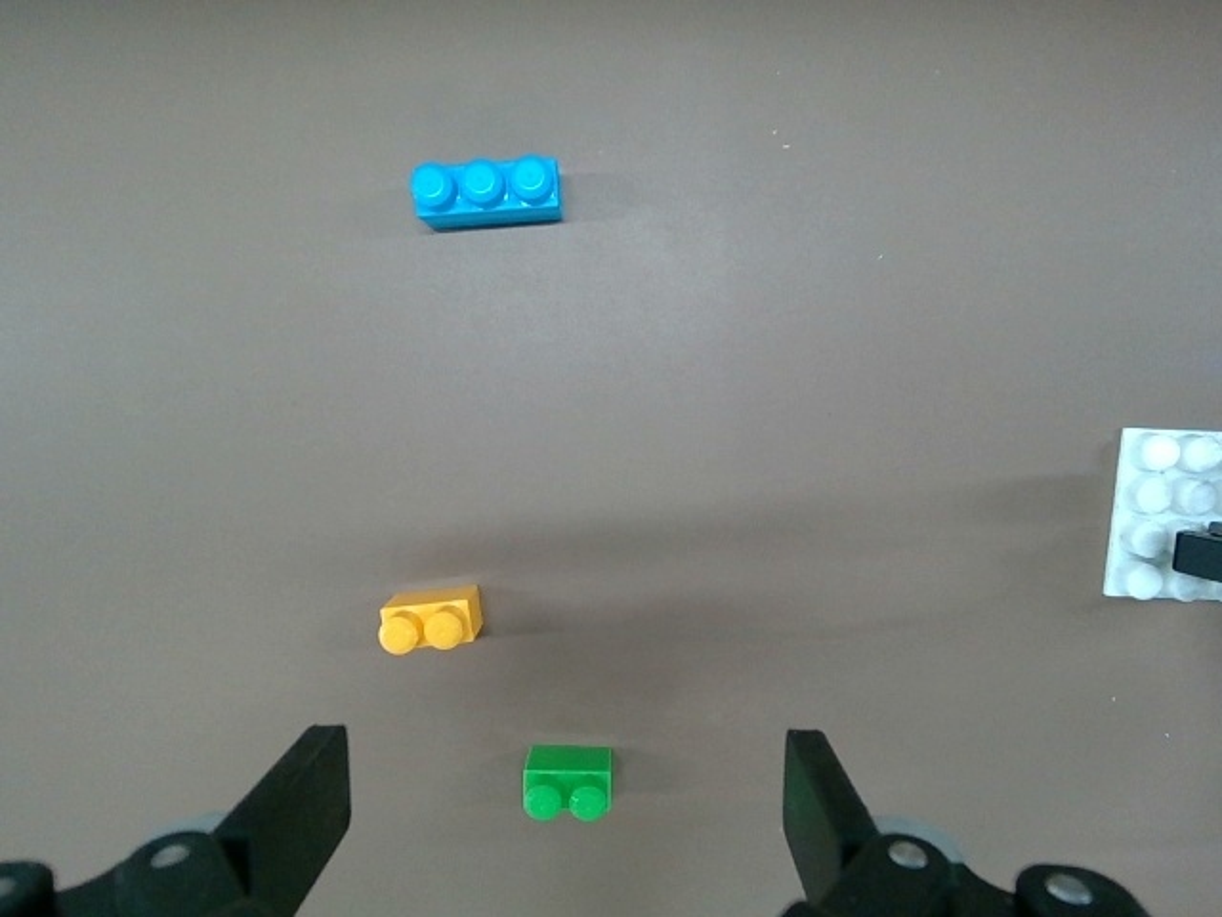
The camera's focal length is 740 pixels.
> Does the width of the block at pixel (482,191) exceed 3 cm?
yes
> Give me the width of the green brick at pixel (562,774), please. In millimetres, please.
approximately 61 mm
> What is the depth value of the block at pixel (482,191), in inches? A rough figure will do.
approximately 19 in
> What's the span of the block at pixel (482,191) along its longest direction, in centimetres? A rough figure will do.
approximately 9 cm
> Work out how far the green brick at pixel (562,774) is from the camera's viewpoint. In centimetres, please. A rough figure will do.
approximately 53 cm
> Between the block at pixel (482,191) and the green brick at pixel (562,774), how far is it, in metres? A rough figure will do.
approximately 0.40 m
